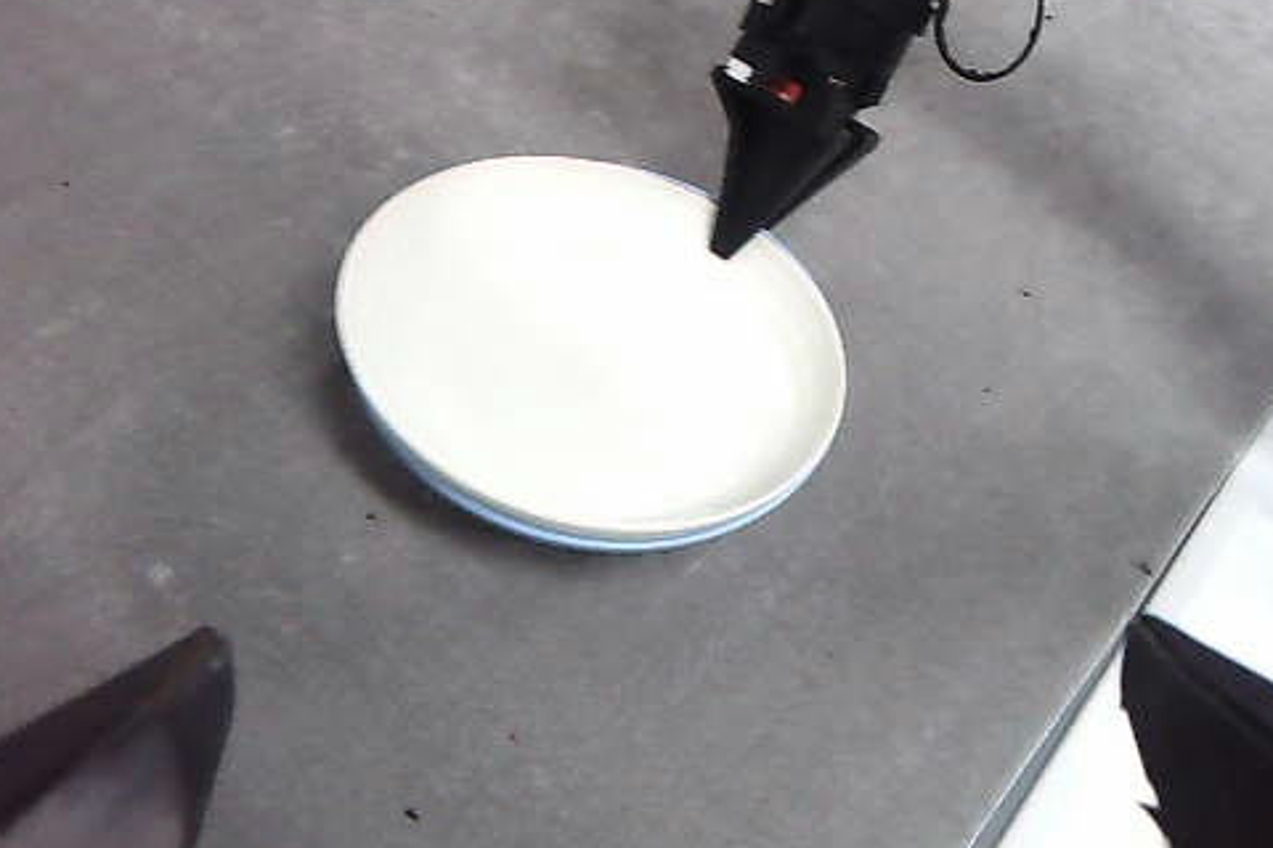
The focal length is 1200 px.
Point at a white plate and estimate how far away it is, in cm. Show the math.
Pixel: (606, 385)
Edges: (339, 271), (830, 434)
Apparent size = sqrt((830 - 339)^2 + (434 - 271)^2) = 517 px
Physical size: about 21.3 cm
Distance from the camera = focal length * physical size / apparent size = 1200 * 21.3 / 517 = 49.4 cm
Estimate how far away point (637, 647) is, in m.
0.467
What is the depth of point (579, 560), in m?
0.485
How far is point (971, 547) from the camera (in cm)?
52.1
